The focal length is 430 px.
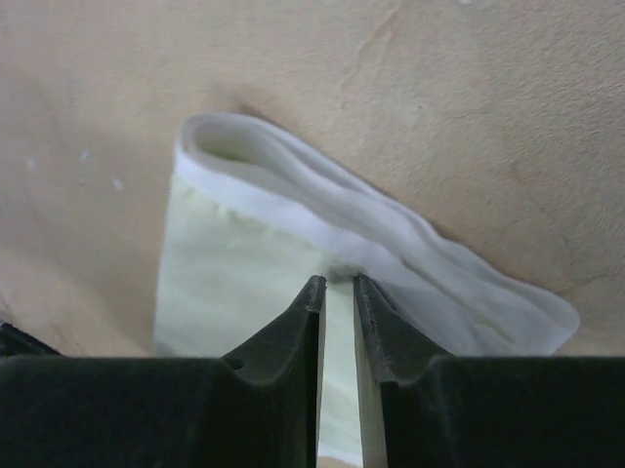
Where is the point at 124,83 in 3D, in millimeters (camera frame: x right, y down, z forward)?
(-72, -58, 169)

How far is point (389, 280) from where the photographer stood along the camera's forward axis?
5.66 inches

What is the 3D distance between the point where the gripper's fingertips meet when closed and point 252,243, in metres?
0.045

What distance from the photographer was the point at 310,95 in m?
0.129

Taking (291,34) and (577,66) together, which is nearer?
(577,66)

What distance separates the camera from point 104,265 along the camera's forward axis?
0.266 m

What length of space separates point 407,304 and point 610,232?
66mm

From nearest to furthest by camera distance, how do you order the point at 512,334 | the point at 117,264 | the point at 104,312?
1. the point at 512,334
2. the point at 117,264
3. the point at 104,312

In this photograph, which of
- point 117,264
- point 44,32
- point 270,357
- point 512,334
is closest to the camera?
point 270,357

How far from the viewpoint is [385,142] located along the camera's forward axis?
0.405 ft

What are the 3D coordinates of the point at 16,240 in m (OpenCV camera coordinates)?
(-0.211, 0.005, 0.317)

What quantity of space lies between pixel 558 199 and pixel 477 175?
22 millimetres

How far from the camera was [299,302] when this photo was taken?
0.114m

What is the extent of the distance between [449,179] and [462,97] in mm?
23

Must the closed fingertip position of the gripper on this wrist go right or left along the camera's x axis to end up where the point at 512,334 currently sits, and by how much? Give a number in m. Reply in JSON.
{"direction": "right", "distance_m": 0.056}

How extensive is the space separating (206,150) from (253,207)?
25 millimetres

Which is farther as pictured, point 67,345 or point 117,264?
point 67,345

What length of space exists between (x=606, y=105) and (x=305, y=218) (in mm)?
90

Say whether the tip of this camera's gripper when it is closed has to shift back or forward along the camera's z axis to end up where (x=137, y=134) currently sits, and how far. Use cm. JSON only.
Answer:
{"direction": "forward", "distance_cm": 3.2}

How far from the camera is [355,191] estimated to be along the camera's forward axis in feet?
0.443

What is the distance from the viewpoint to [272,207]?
0.476ft

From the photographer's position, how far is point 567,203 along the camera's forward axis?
0.105 metres

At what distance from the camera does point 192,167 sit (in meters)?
0.144

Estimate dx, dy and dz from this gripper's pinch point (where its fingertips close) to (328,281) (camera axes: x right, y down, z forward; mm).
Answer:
(-3, 1, 15)

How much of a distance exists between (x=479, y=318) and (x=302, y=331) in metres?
0.074

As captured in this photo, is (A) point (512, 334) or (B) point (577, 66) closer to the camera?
(B) point (577, 66)

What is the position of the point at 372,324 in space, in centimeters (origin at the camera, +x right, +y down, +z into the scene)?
(1.4, 2.1, 9.6)
